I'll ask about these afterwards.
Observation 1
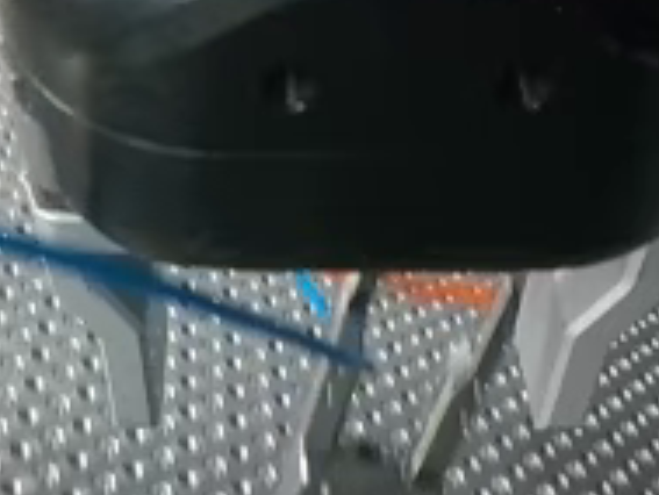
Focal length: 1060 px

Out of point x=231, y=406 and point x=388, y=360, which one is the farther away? Point x=388, y=360 sits farther back.
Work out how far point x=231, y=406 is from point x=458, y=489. Roughly 96 millimeters in a straight line.
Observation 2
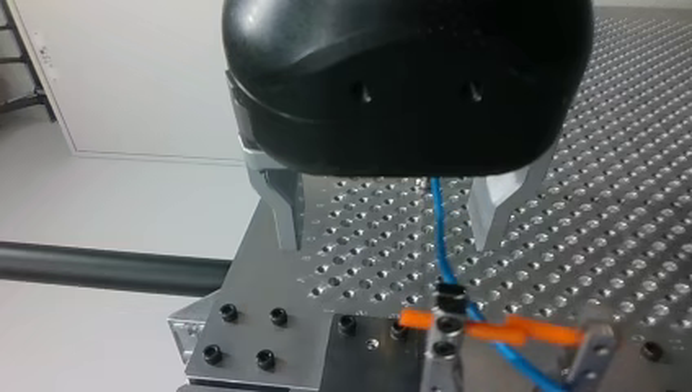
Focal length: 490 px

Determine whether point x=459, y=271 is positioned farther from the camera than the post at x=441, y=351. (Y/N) Y
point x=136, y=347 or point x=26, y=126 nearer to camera Point x=136, y=347.
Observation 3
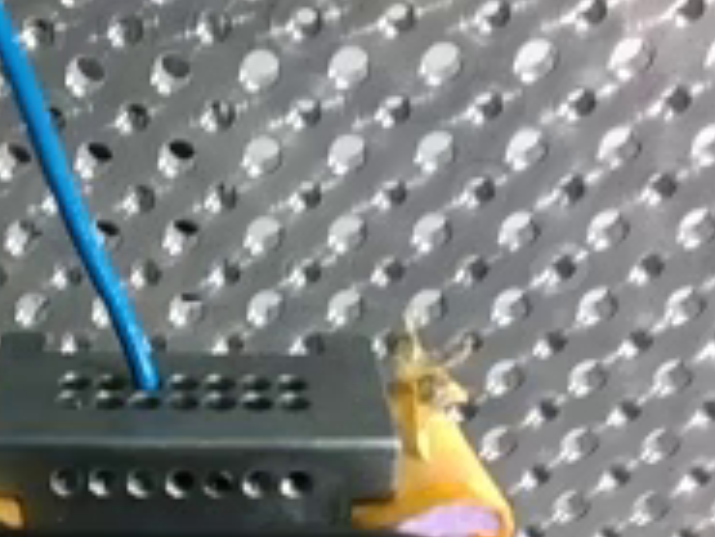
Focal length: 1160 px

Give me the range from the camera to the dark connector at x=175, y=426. Somewhere near 122 millimeters.
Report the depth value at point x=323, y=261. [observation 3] 311 millimeters, roughly.
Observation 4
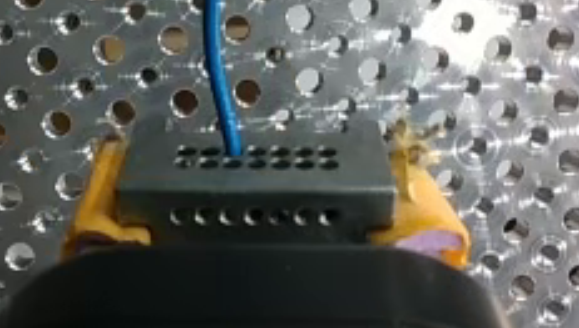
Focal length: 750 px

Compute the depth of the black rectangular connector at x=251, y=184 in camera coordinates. 118 millimeters or so.
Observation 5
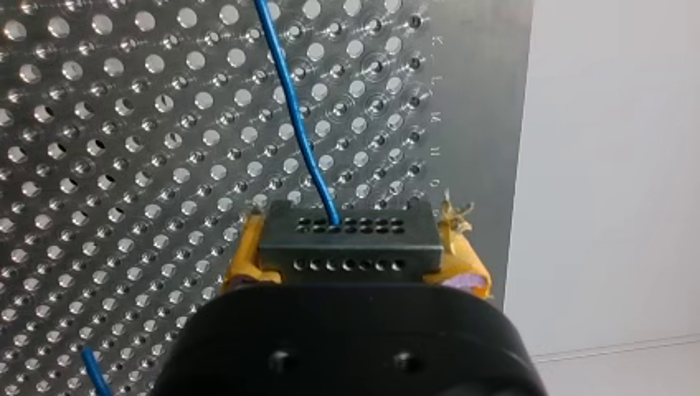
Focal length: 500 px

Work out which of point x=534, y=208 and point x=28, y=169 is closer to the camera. Closer: point x=28, y=169
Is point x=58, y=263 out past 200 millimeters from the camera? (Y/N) Y
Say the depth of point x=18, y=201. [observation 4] About 239 millimeters.
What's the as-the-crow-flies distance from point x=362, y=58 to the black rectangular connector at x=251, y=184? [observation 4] About 130 millimeters.
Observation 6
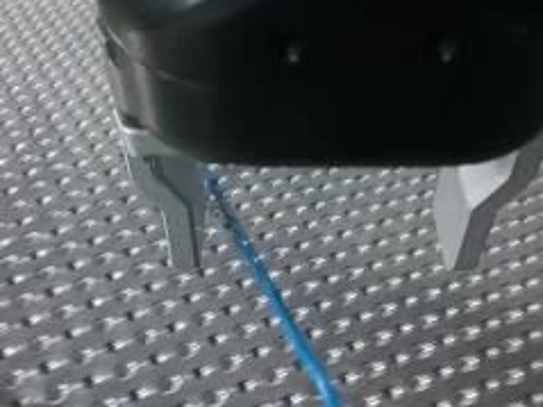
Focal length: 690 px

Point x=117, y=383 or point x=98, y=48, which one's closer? Point x=117, y=383.
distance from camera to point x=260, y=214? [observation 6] 384 millimeters from the camera.
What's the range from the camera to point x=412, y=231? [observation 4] I'd estimate 119 millimeters.
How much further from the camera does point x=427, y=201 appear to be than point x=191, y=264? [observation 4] By about 39 millimeters.
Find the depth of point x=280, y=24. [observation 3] Maybe 284 millimeters.
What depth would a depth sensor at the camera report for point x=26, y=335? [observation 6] 298 millimeters or so.
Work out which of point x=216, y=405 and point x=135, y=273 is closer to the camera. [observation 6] Point x=216, y=405 is closer to the camera.
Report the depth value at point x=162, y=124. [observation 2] Its depth is about 1576 millimeters.
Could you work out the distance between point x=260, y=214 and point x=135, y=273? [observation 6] Best guess: 82 millimeters.
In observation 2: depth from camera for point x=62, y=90 1533 millimeters or so.
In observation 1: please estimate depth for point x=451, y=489 The depth is 418 millimeters.
